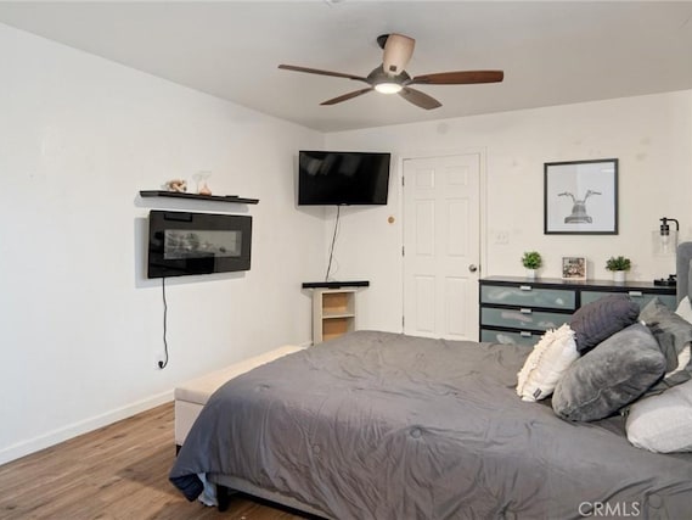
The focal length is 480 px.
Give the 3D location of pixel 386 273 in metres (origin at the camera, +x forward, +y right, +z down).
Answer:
(5.33, 0.45, 0.15)

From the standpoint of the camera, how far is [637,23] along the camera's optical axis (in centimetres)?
269

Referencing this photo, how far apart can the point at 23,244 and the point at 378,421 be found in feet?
7.85

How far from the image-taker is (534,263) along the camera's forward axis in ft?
14.5

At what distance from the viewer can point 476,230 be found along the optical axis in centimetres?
482

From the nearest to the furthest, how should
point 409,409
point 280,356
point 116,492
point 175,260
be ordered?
point 409,409 → point 116,492 → point 280,356 → point 175,260

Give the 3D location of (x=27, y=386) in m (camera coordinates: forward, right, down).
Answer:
(2.87, -1.92, 0.76)

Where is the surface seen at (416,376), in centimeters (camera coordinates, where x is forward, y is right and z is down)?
(231, 34, 57)

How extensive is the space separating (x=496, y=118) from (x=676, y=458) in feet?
12.6

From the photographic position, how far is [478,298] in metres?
4.63

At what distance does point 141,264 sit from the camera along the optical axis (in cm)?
353

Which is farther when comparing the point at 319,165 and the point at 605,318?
the point at 319,165

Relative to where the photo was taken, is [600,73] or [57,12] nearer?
[57,12]

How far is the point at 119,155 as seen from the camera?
11.1 ft

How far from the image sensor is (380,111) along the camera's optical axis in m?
4.62

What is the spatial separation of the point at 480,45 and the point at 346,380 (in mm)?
2211

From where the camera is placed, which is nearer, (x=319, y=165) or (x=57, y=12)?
(x=57, y=12)

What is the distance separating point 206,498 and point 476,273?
3.39m

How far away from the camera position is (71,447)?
2.96m

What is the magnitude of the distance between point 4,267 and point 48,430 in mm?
1051

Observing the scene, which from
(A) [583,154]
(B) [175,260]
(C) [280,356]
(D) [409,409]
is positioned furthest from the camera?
(A) [583,154]

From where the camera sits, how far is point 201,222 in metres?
3.87

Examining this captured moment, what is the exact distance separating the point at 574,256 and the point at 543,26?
2311 mm
